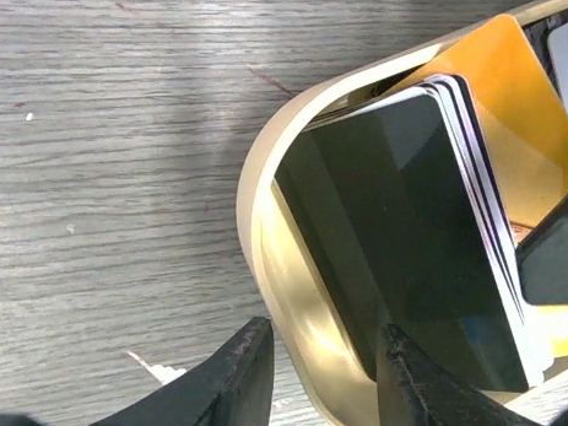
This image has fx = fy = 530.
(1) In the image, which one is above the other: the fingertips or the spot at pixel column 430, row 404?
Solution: the fingertips
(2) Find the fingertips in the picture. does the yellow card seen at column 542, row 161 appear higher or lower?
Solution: higher
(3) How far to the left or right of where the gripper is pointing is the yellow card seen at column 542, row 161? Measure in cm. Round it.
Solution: right 5
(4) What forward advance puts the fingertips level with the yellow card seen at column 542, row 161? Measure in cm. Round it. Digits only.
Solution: 1
